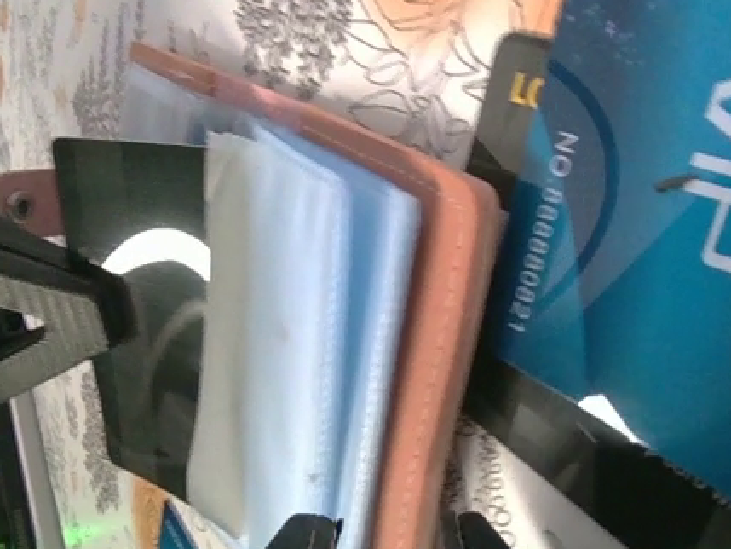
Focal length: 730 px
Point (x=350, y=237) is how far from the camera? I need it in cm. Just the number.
10.7
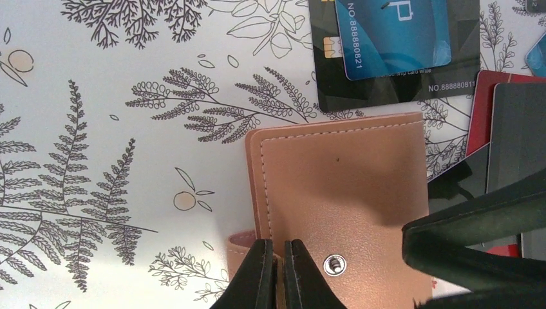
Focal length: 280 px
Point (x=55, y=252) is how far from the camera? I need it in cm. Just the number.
10.3
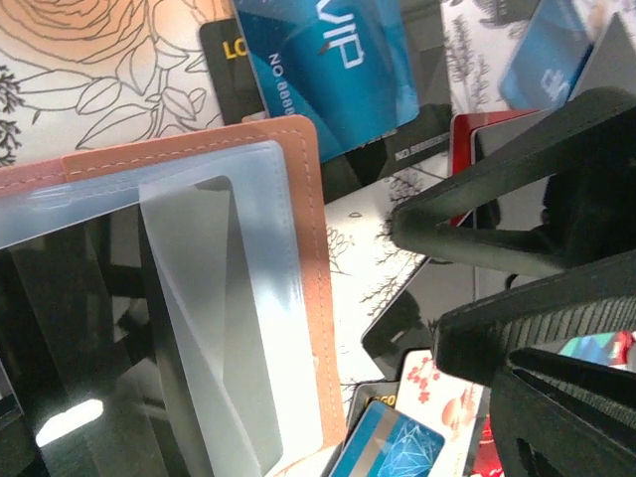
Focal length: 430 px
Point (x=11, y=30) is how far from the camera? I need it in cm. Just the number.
7.7
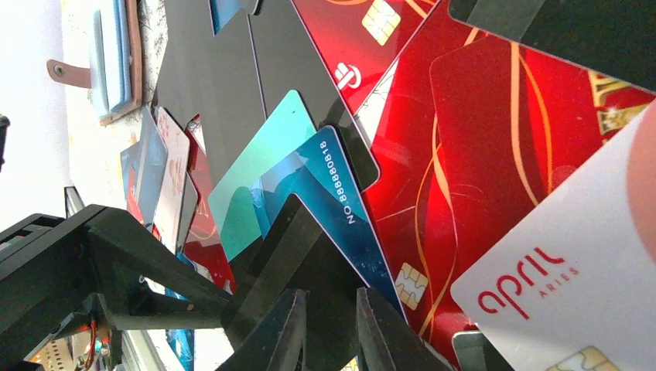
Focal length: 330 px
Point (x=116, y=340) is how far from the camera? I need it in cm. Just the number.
35.5
